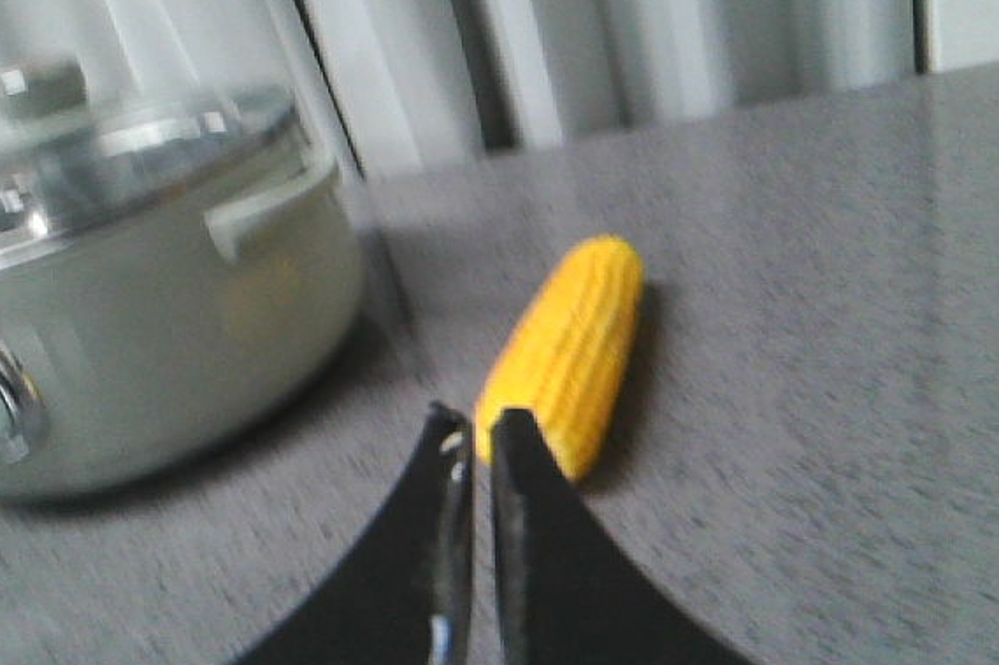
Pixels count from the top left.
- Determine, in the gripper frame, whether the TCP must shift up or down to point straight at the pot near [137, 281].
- down
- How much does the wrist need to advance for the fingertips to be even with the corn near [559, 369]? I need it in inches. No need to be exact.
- 8 in
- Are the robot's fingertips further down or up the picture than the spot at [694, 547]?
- up
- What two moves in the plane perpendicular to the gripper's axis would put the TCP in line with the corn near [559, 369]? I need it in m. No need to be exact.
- right by 0.04 m, down by 0.10 m
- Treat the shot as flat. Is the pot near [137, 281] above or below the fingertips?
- above
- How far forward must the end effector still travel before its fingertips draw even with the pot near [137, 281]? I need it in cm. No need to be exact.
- 23 cm
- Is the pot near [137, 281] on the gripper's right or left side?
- left
